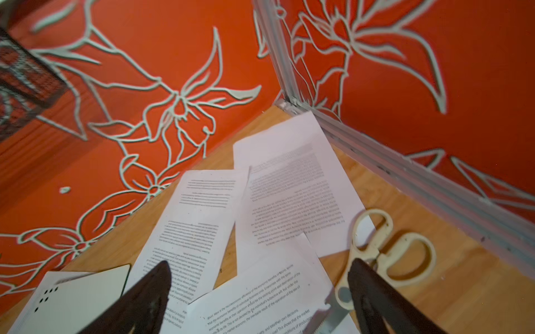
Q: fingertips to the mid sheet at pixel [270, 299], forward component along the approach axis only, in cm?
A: 8.5 cm
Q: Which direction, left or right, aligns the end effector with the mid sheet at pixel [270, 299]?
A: Right
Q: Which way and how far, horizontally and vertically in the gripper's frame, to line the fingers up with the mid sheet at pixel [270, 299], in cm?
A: Right: 1.3 cm / down: 18.1 cm
